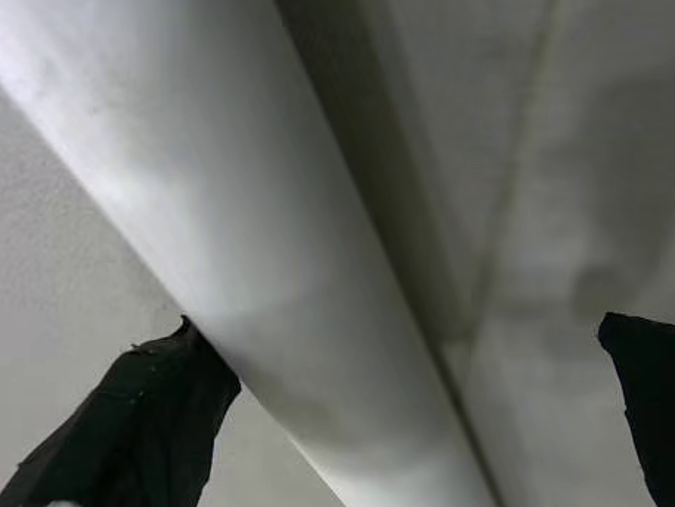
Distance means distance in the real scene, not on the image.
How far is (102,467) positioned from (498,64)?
0.07 m

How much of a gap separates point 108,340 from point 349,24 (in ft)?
0.26

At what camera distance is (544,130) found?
0.09 m

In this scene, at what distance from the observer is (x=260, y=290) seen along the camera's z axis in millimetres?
80

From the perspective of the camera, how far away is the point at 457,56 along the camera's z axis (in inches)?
3.31

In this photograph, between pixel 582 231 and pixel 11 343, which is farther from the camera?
pixel 11 343

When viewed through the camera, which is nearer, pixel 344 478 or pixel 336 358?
pixel 336 358

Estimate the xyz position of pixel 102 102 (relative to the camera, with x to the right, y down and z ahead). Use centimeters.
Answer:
(-2.4, -1.6, 6.6)

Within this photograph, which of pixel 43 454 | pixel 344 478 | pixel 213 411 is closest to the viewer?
pixel 43 454

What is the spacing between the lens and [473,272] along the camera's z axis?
110 mm

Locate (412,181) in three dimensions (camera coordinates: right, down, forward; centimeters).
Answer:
(1.2, -1.2, 9.8)

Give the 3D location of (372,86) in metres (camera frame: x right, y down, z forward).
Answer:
(0.005, -0.024, 0.088)

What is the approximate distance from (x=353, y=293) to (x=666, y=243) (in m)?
0.06

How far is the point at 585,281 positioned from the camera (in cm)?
10.7

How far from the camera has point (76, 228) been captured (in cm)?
10.7

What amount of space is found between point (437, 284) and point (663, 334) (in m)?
0.04

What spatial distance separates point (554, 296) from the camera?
110mm

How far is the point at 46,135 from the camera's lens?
0.07m

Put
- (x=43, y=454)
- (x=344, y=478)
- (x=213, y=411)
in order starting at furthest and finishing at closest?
(x=344, y=478) → (x=213, y=411) → (x=43, y=454)

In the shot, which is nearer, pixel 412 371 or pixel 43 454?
pixel 43 454

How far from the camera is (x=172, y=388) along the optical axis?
0.246ft

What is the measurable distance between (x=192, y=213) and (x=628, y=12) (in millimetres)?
61

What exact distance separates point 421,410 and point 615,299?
4.1 centimetres
